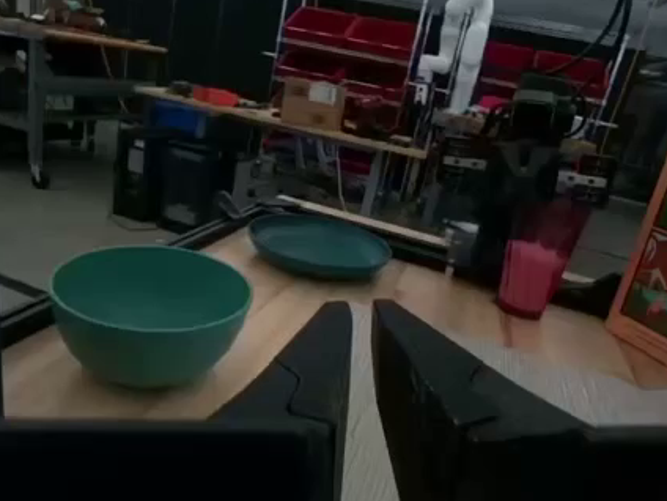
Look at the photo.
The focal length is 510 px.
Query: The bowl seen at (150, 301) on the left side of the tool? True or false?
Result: true
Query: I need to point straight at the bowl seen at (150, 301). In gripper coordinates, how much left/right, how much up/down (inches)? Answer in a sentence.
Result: In the tool frame, pointing the fingers straight at the bowl seen at (150, 301) calls for a shift of 6.3 in to the left and 5.8 in down.
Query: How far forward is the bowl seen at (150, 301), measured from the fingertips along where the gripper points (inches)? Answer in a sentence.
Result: Moving straight along its axis, the tool tip reaches the level of the bowl seen at (150, 301) after 11.7 in.
